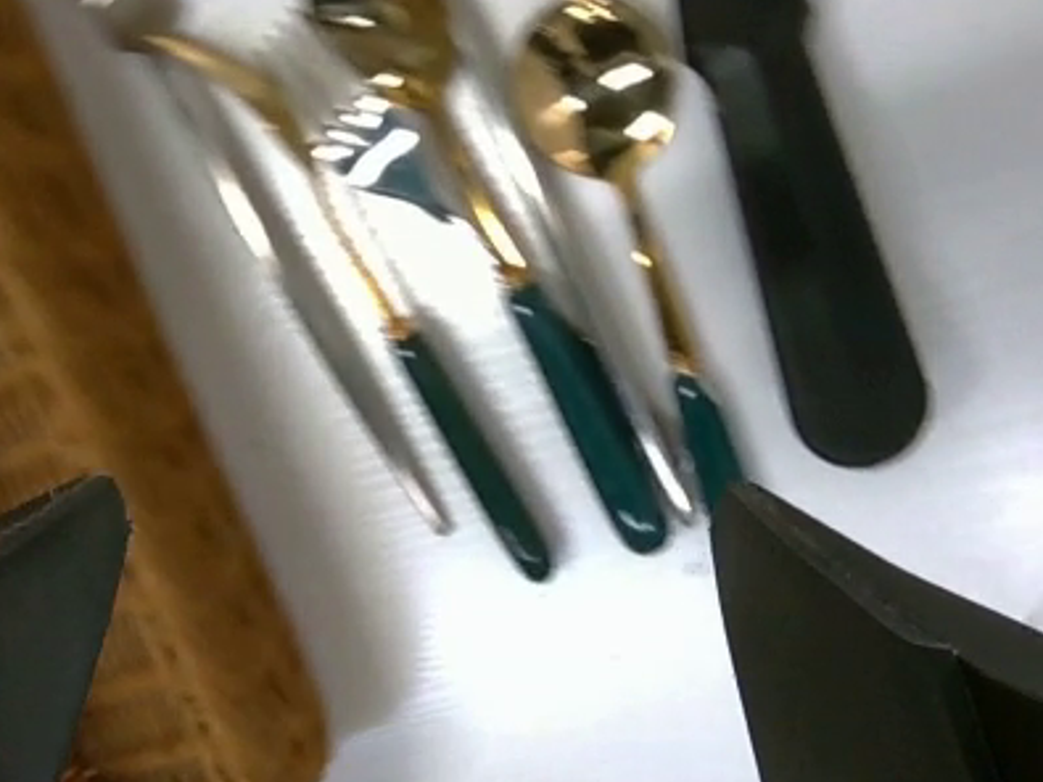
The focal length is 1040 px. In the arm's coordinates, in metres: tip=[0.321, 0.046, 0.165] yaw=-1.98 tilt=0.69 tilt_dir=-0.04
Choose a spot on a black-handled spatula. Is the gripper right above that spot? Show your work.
Black-handled spatula: pixel (801, 254)
Spot straight below the gripper: (587, 323)
Offset right in the image ≈ 0.053 m
Offset up in the image ≈ 0.023 m
Image right, in the arm's axes = (cos(yaw), sin(yaw)) = (cos(-1.98), sin(-1.98)) = (-0.398, -0.917)
Image up, in the arm's axes = (-sin(yaw), cos(yaw)) = (0.917, -0.398)
Move = offset right × image right + offset up × image up = 0.053 × (-0.398, -0.917) + 0.023 × (0.917, -0.398) = (0.000, -0.058) m
Goal = tip + move = (0.321, 0.046) + (0.000, -0.058) = (0.321, -0.012) m
Distance to move = √(0.000² + (-0.058)²) = 0.058 m
Lined up (within 0.02 m)? 0.058 ≥ 0.02, so no
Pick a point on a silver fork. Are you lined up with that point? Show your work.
Silver fork: pixel (249, 199)
Spot straight below the gripper: (587, 323)
Offset right in the image ≈ -0.102 m
Offset up in the image ≈ 0.032 m
Image right, in the arm's axes = (cos(yaw), sin(yaw)) = (cos(-1.98), sin(-1.98)) = (-0.398, -0.917)
Image up, in the arm's axes = (-sin(yaw), cos(yaw)) = (0.917, -0.398)
Move = offset right × image right + offset up × image up = -0.102 × (-0.398, -0.917) + 0.032 × (0.917, -0.398) = (0.070, 0.081) m
Goal = tip + move = (0.321, 0.046) + (0.070, 0.081) = (0.391, 0.127) m
Distance to move = √(0.070² + 0.081²) = 0.107 m
Lined up (within 0.02 m)? 0.107 ≥ 0.02, so no
